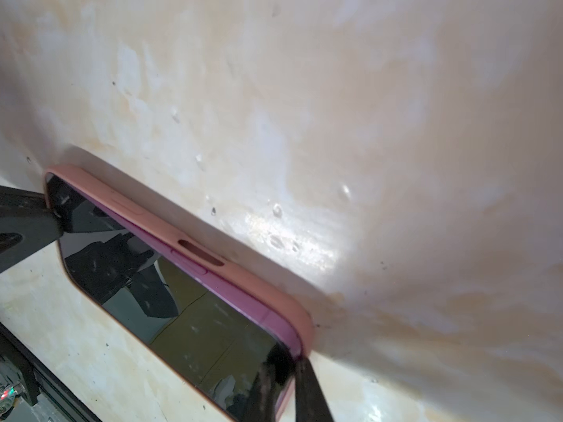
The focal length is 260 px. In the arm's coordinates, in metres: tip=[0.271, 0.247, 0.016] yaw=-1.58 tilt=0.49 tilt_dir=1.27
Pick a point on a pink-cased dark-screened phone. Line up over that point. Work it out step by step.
Pink-cased dark-screened phone: at (206, 314)
Spot straight below the gripper: (282, 371)
Offset right in the picture ≈ -0.037 m
Offset up in the picture ≈ 0.008 m
Picture right, in the arm's axes = (cos(yaw), sin(yaw)) = (cos(-1.58), sin(-1.58)) = (-0.009, -1.000)
Picture up, in the arm's axes = (-sin(yaw), cos(yaw)) = (1.000, -0.009)
Move = offset right · picture right + offset up · picture up = -0.037 · (-0.009, -1.000) + 0.008 · (1.000, -0.009) = (0.008, 0.037) m
Goal = tip + move = (0.271, 0.247) + (0.008, 0.037) = (0.279, 0.284) m
Length of the move = √(0.008² + 0.037²) = 0.038 m
Lined up to begin with (within 0.02 m)? 0.038 ≥ 0.02, so no
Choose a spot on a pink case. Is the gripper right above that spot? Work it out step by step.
Pink case: at (254, 297)
Spot straight below the gripper: (282, 371)
Offset right in the picture ≈ -0.013 m
Offset up in the picture ≈ 0.022 m
Picture right, in the arm's axes = (cos(yaw), sin(yaw)) = (cos(-1.58), sin(-1.58)) = (-0.009, -1.000)
Picture up, in the arm's axes = (-sin(yaw), cos(yaw)) = (1.000, -0.009)
Move = offset right · picture right + offset up · picture up = -0.013 · (-0.009, -1.000) + 0.022 · (1.000, -0.009) = (0.022, 0.013) m
Goal = tip + move = (0.271, 0.247) + (0.022, 0.013) = (0.293, 0.260) m
Length of the move = √(0.022² + 0.013²) = 0.026 m
Lined up (within 0.02 m)? 0.026 ≥ 0.02, so no
